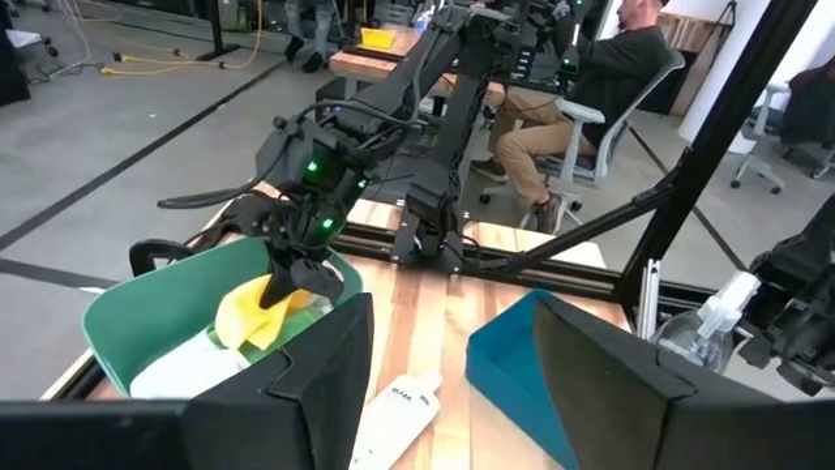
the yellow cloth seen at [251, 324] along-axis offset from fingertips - 13.2 in
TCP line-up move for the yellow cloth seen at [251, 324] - 8.3 in left; 8.2 in down
